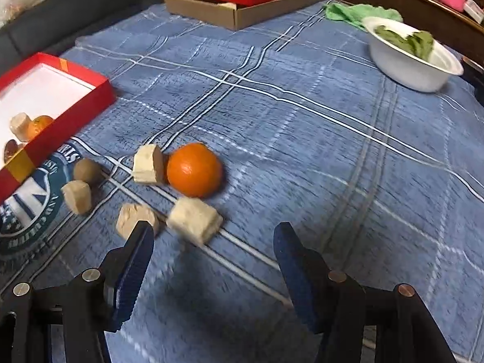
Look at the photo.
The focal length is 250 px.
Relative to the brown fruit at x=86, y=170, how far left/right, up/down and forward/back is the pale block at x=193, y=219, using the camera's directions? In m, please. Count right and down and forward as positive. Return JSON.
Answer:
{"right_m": 0.084, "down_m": 0.026, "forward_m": -0.037}
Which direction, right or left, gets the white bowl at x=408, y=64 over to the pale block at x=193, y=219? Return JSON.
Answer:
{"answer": "left"}
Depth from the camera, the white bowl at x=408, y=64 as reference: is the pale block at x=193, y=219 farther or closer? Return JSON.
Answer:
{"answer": "closer"}
